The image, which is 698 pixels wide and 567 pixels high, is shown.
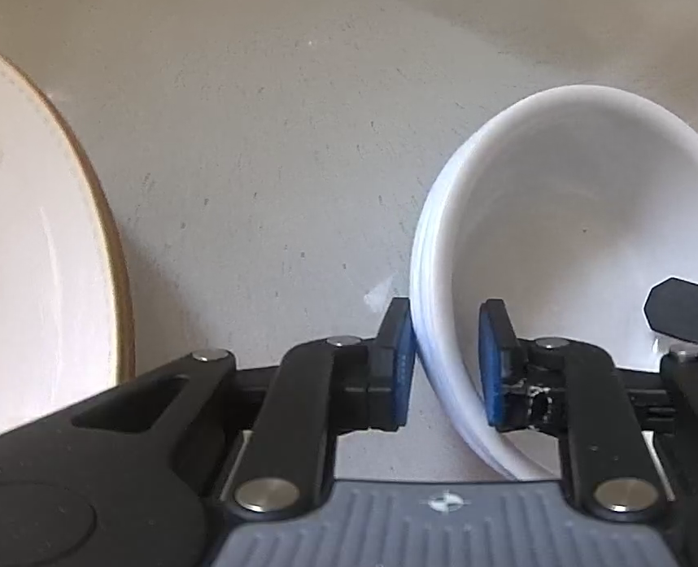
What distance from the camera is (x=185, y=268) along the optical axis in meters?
0.206

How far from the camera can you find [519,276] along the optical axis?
18.4 cm

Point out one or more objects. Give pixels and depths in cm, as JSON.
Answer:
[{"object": "white bowl", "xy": [597, 215], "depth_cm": 18.4}, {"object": "grey counter", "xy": [255, 67], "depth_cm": 22.6}]

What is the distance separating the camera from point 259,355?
0.205 metres

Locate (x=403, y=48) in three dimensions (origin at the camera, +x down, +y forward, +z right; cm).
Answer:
(-9.8, 24.1, 2.1)

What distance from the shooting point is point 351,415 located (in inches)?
4.11

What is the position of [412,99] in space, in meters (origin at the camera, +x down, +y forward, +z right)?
(-0.074, 0.237, 0.025)

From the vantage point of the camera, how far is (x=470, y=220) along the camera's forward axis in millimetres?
163

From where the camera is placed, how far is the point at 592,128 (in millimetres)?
162

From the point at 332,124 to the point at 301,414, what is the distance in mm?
164

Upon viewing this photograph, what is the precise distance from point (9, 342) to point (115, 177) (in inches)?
2.77

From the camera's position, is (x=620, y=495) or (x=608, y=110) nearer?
(x=620, y=495)

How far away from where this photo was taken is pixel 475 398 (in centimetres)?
13.2

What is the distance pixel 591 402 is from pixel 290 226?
0.491ft

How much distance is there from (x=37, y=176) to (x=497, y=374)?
0.445 ft

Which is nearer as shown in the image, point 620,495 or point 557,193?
point 620,495

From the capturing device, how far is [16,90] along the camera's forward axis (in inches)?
5.98

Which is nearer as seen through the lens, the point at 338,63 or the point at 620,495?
the point at 620,495
